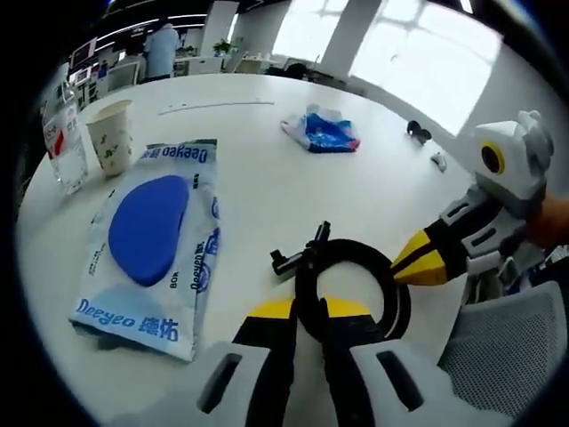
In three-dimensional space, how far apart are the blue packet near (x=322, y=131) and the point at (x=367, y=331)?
33.0 centimetres
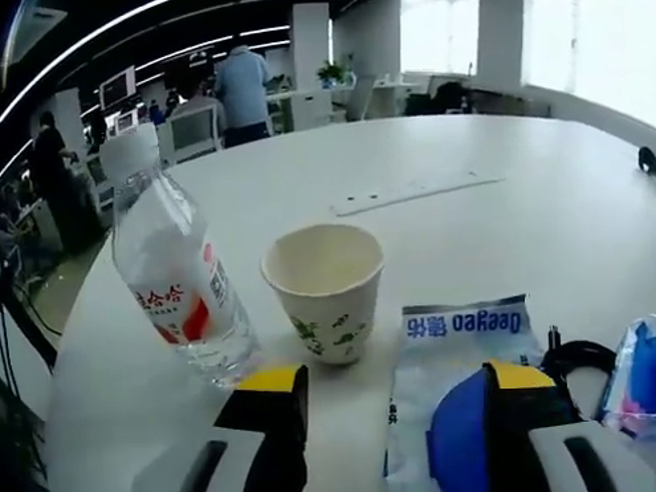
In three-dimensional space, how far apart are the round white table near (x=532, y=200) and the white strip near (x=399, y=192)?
21.2 centimetres
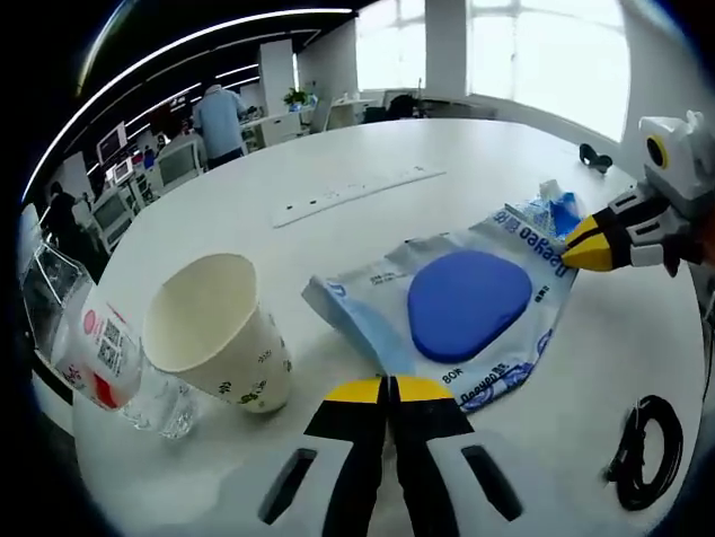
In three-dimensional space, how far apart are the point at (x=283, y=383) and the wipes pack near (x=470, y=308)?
12.7 centimetres
